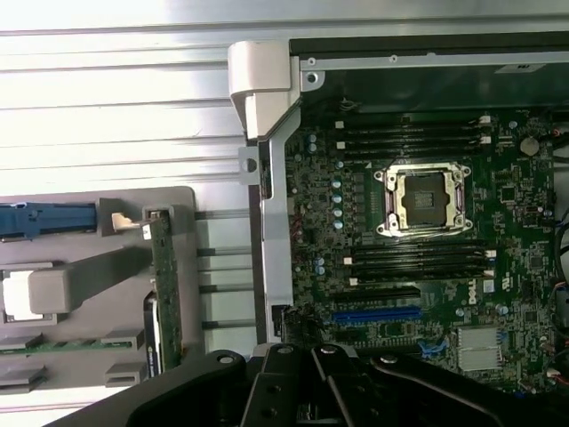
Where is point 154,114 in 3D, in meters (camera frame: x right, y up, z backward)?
(-0.138, 0.110, -0.372)

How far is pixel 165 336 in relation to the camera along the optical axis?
1.006 ft

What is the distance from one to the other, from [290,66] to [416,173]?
0.677 ft

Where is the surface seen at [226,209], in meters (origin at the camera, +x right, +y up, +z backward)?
(-0.062, 0.009, -0.377)

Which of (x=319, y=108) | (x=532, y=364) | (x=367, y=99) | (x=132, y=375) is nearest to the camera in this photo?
(x=367, y=99)

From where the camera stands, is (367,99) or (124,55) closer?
(367,99)

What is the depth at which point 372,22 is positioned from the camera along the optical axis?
371 mm

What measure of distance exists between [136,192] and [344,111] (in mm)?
230

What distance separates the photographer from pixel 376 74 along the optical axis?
0.733ft

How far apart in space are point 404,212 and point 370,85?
15.1 cm

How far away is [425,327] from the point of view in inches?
14.51

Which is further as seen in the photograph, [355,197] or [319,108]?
[355,197]

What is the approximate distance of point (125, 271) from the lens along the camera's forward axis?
0.343 m

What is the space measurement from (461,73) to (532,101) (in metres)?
0.169

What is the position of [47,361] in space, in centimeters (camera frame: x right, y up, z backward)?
(-25.3, -15.4, -37.0)

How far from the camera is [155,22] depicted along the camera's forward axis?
36.9cm

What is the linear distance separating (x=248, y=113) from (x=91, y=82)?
0.251 meters

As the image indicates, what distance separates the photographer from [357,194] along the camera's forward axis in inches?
14.15

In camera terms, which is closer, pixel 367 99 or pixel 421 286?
pixel 367 99

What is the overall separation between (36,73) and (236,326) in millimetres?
344

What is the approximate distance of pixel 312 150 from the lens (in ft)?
1.154

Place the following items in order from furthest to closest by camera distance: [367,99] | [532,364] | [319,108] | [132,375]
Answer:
1. [532,364]
2. [132,375]
3. [319,108]
4. [367,99]

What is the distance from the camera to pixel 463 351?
1.200ft
